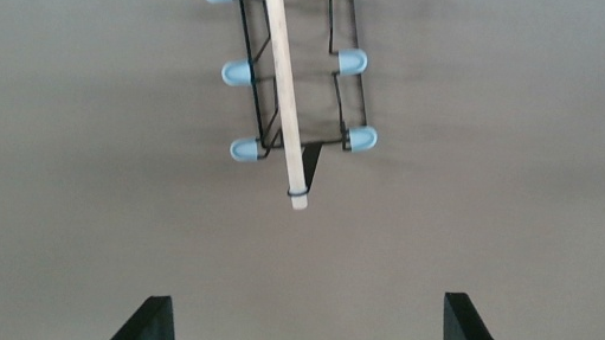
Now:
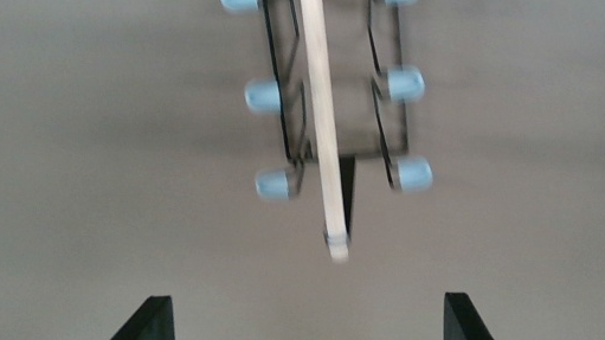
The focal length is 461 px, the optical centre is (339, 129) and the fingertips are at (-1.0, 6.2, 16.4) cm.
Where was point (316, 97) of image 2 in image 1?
[278, 69]
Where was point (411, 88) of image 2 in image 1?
[357, 63]
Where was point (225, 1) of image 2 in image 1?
out of view
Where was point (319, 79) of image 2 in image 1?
[280, 53]
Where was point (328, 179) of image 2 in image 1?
[290, 141]
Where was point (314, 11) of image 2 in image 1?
out of view
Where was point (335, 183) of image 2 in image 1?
[295, 144]
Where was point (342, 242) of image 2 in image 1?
[302, 194]
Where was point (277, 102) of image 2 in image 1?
[248, 77]
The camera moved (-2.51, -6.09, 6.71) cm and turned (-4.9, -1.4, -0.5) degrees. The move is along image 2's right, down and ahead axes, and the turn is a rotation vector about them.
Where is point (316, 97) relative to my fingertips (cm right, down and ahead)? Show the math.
Match in image 1: (278, 69)
Lens distortion: small
Corrected for the turn = (278, 69) rotated by (4.9, 1.4, 0.5) degrees = (289, 28)
Disparity in y = 28 − 97 = -69 px
Pixels from centre = 28 − 129 = -101 px
Depth = (focal length × move down − pixels from centre × move ahead) ÷ disparity = (461 × (-6.09) − (-101) × 6.71) ÷ (-69) = (-2807.49 − (-677.71)) ÷ (-69) = -2129.78 ÷ (-69) = 30.9 cm
Right of the camera = (x − centre x) × depth ÷ focal length = (316 − 339) × 30.9 ÷ 461 = -1.5 cm
Down from the camera = (y − centre y) × depth ÷ focal length = (97 − 129) × 30.9 ÷ 461 = -2.1 cm
From the fingertips = (right, down, depth) − fingertips = (-1.5, -2.1, 30.9) − (-1.0, 6.2, 16.4) = (-0.5, -8.3, 14.5) cm
Is that point where the fingertips would close? no
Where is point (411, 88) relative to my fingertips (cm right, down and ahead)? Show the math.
Match in image 1: (357, 63)
Lens distortion: small
Corrected for the turn = (357, 63) rotated by (4.9, 1.4, 0.5) degrees = (369, 22)
Disparity in y = 22 − 88 = -66 px
Pixels from centre = 22 − 129 = -107 px
Depth = (focal length × move down − pixels from centre × move ahead) ÷ disparity = (461 × (-6.09) − (-107) × 6.71) ÷ (-66) = (-2807.49 − (-717.97)) ÷ (-66) = -2089.52 ÷ (-66) = 31.7 cm
Right of the camera = (x − centre x) × depth ÷ focal length = (411 − 339) × 31.7 ÷ 461 = 5.0 cm
Down from the camera = (y − centre y) × depth ÷ focal length = (88 − 129) × 31.7 ÷ 461 = -2.8 cm
From the fingertips = (right, down, depth) − fingertips = (5.0, -2.8, 31.7) − (-1.0, 6.2, 16.4) = (6.0, -9.0, 15.3) cm
Is that point where the fingertips would close? no
